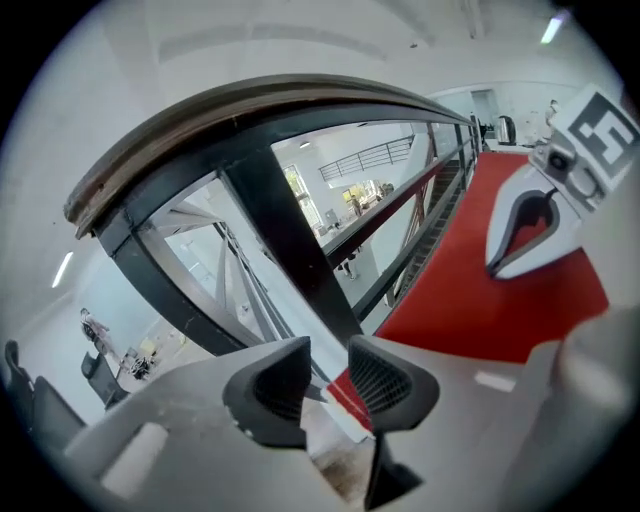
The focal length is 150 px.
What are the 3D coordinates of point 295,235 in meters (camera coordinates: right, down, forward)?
(-0.032, -0.026, 0.154)

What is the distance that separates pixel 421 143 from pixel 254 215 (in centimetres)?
516.3

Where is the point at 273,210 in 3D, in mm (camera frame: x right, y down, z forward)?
(-51, -49, 138)

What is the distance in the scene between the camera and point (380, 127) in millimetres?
4286

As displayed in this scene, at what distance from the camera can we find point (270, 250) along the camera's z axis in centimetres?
14.8

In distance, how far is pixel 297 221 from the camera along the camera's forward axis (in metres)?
0.152

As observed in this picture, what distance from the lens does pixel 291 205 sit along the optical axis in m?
0.144

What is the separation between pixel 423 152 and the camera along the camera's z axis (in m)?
3.076

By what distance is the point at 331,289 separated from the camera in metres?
0.205

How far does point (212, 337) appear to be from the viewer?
0.423ft

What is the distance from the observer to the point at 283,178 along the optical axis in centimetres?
13.2

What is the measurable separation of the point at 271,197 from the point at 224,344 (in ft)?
0.555

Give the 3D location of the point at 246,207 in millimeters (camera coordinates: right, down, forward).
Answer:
(-71, -48, 122)

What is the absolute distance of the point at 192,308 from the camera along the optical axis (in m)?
0.114
